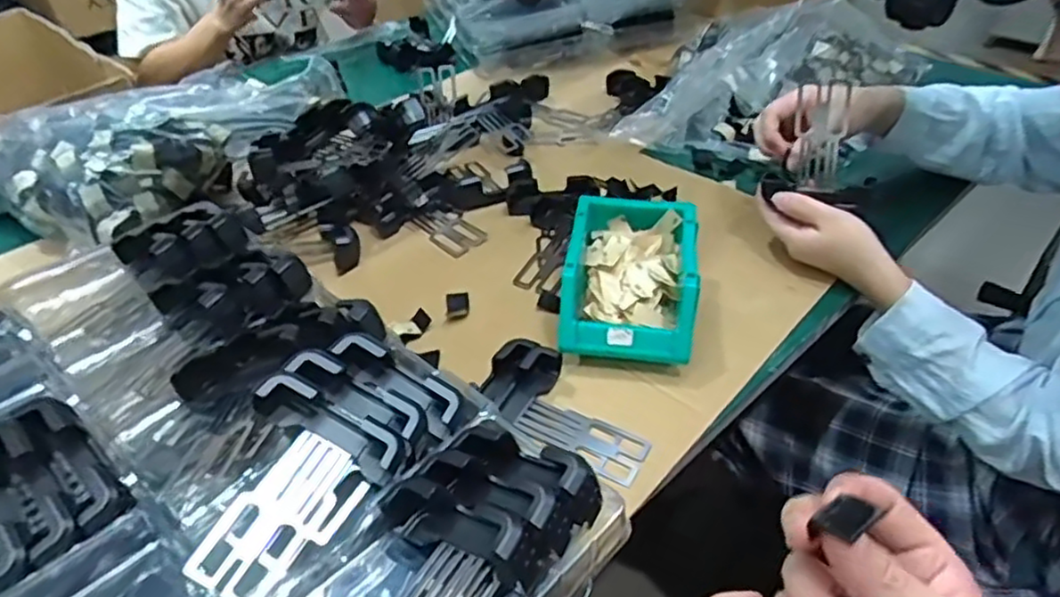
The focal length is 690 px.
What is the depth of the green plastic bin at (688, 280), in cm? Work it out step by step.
Edges: (628, 200), (628, 360)
Real span ≈ 14.1 cm
Span in pixels = 360 - 200 = 160 px
Distance from the camera = focal length × real span / span in pixels = 690 × 14.1 / 160 = 60.8 cm
